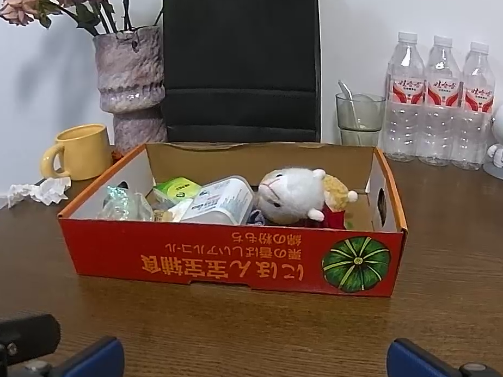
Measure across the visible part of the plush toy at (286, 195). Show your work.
True span ~ 6.3 cm
Edges: (257, 195), (324, 197)
Apparent span = sqrt((324 - 257)**2 + (197 - 195)**2) = 67 px
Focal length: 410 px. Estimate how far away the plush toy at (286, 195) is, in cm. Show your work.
Depth = focal length * true span / apparent span = 410 * 6.3 / 67 = 38.6 cm
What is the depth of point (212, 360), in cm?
30.9
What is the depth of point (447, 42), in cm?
55.8
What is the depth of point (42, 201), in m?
0.586
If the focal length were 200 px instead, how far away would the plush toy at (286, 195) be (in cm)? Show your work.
Depth = focal length * true span / apparent span = 200 * 6.3 / 67 = 18.8 cm
